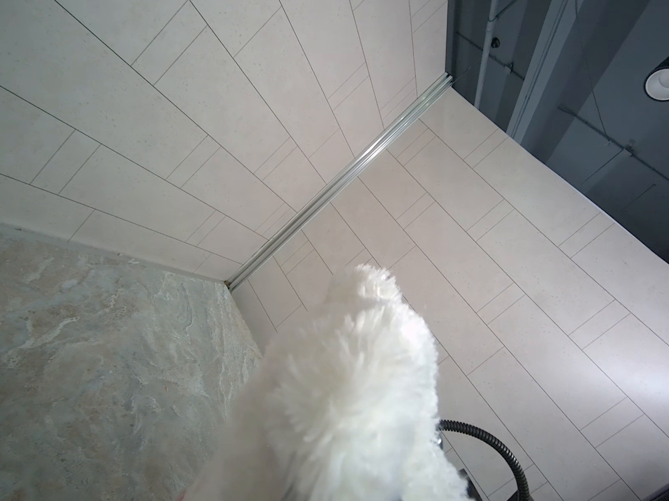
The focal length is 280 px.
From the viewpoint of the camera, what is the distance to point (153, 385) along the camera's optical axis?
0.489 meters

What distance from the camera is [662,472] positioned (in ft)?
1.731

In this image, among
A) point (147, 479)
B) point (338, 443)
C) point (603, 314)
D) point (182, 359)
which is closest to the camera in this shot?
point (338, 443)

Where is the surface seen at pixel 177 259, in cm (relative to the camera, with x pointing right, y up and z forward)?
(-43.4, -2.6, 78.4)

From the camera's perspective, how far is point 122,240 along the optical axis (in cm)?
64.8

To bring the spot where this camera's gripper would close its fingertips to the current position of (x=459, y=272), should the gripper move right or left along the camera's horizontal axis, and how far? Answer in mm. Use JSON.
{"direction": "right", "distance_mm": 344}

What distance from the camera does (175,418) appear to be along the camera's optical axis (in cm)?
48.0

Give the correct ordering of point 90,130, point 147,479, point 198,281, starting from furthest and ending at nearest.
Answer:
point 198,281 → point 90,130 → point 147,479

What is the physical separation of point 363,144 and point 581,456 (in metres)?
0.914

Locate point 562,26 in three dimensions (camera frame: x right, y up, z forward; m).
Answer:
(1.522, 1.394, 1.930)

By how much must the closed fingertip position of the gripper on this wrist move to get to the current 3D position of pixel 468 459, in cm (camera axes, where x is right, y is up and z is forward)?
(32.4, -41.9, 55.3)

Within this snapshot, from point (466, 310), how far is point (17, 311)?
2.861 ft

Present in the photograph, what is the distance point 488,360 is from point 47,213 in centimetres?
98.1

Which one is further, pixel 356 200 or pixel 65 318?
pixel 356 200

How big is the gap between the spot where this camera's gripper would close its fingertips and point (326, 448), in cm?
2.7

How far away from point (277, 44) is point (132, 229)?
48.1cm

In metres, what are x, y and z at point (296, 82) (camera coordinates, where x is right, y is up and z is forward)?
(-0.083, 0.337, 0.628)

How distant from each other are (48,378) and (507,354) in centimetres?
87.5

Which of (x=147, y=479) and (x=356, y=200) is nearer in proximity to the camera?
(x=147, y=479)

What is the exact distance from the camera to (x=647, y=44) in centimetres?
188.1

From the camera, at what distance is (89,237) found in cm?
60.1

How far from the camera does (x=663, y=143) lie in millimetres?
2165

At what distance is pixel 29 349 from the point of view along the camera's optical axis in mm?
385

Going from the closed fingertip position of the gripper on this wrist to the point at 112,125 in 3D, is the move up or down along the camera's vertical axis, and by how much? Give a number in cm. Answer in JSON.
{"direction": "up", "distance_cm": 25.4}

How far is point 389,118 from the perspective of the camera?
0.880 m

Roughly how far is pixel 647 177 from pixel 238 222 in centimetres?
344.0

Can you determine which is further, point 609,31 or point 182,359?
point 609,31
